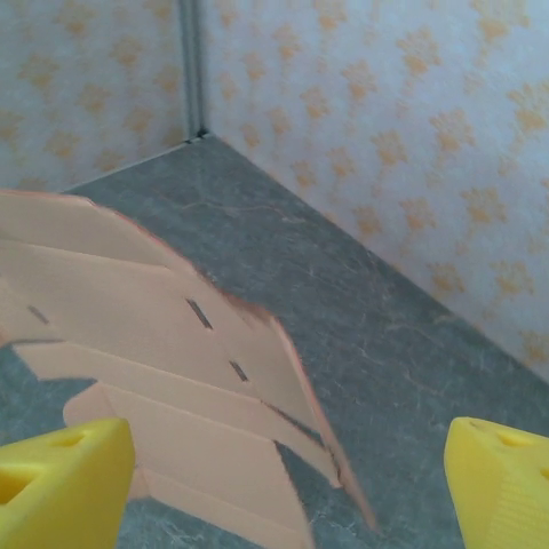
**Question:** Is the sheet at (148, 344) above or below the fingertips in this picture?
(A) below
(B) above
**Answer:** B

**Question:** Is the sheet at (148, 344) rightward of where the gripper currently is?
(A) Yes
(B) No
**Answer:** B

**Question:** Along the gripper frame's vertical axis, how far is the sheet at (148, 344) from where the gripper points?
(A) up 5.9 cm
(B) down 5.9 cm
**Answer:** B

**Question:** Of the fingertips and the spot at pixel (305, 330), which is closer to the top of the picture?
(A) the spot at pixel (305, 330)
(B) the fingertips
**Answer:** A

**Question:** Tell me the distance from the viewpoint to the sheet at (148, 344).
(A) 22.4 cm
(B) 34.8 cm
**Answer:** A

